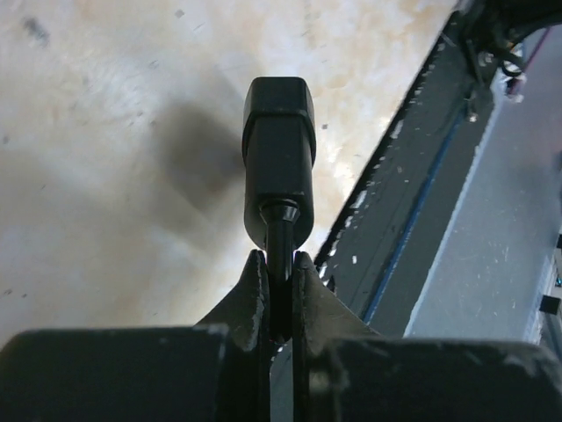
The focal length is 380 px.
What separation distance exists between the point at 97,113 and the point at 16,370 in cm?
12.0

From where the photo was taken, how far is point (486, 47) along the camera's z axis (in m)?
0.34

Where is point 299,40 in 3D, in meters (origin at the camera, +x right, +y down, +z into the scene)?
(0.009, -0.089, 0.197)

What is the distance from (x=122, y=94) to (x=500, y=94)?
401mm

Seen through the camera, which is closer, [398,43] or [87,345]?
[87,345]

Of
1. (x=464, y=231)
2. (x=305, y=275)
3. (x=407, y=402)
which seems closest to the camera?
(x=407, y=402)

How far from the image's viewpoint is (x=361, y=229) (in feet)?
0.82

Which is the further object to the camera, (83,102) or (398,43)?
(398,43)

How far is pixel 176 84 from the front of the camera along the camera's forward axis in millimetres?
153

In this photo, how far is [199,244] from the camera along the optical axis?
168mm

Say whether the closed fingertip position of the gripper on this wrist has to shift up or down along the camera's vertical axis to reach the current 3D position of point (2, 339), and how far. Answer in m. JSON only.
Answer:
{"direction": "down", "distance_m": 0.022}

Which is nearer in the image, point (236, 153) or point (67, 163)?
point (67, 163)

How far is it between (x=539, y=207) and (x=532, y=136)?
121mm

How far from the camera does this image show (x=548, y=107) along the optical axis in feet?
1.79

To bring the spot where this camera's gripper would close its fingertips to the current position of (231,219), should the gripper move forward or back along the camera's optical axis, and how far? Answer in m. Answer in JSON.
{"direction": "forward", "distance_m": 0.029}

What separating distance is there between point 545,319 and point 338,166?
0.64m

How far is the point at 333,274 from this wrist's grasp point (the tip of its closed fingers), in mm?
92

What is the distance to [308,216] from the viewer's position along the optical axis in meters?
0.12

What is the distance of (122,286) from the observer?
0.478ft

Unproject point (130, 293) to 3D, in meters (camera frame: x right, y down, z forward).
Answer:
(-0.059, 0.032, 0.148)

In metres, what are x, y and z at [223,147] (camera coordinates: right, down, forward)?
(-0.026, -0.029, 0.171)

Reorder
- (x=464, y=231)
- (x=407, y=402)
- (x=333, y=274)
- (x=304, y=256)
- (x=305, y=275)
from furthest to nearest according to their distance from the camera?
(x=464, y=231) → (x=333, y=274) → (x=304, y=256) → (x=305, y=275) → (x=407, y=402)

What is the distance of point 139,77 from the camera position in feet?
0.47

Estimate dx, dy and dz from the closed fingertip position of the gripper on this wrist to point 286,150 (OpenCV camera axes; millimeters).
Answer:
(1, -39, -25)

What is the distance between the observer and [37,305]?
4.97 inches

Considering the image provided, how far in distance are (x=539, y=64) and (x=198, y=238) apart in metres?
0.54

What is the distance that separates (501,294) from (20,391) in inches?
21.14
